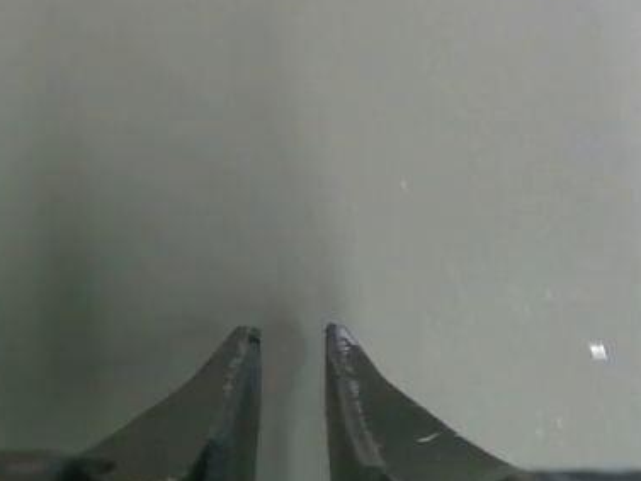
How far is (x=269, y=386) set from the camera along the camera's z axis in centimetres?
16.2

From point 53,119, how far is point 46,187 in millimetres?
17

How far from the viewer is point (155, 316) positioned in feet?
0.527

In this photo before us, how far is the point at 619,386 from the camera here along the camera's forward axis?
0.567 ft

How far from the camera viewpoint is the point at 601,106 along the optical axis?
182mm

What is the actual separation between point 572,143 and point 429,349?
67mm

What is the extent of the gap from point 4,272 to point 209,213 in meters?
0.052

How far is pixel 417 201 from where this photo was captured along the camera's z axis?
17.2cm

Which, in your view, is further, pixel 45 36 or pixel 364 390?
pixel 45 36

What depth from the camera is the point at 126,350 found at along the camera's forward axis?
159 mm

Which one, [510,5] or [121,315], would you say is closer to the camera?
[121,315]

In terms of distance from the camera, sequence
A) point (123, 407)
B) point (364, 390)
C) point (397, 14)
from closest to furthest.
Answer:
point (364, 390), point (123, 407), point (397, 14)

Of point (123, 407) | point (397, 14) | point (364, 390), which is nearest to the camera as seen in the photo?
point (364, 390)

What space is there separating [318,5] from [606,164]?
8.7 centimetres

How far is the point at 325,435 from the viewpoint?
0.531ft

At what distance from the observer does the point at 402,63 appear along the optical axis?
0.578 ft

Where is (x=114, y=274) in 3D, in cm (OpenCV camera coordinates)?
(-5.1, 0.8, 16.1)

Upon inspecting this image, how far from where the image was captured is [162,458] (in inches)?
2.98

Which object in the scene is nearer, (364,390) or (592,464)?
(364,390)

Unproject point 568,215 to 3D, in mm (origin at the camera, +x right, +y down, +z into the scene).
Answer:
(65, -7, 177)

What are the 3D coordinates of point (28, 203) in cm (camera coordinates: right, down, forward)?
(-7.2, -0.9, 16.0)

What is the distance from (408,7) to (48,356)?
0.420ft

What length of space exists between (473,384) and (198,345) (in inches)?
2.74
